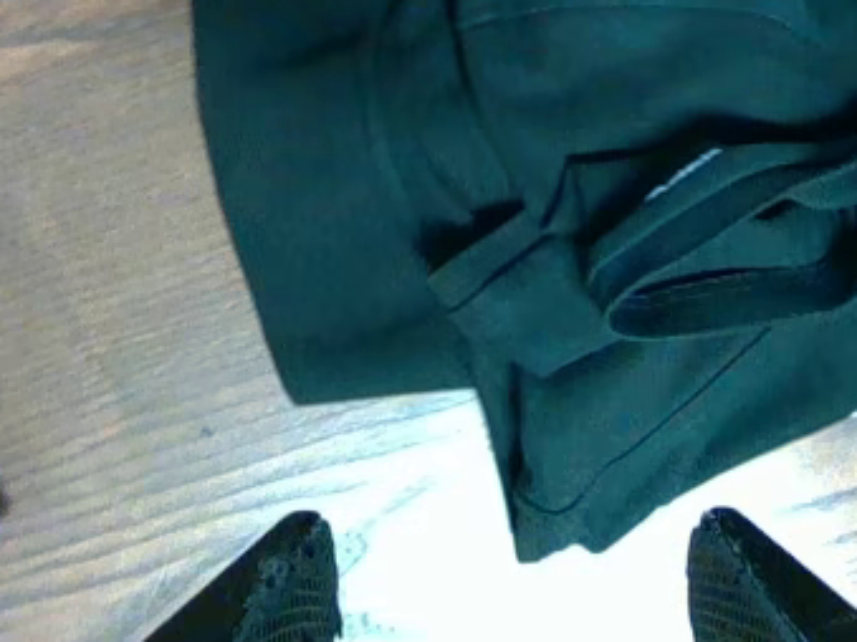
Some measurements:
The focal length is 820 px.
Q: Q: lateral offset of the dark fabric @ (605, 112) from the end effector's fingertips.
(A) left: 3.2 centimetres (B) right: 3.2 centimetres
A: (B)
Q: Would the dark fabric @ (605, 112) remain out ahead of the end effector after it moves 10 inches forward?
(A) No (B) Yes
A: (A)
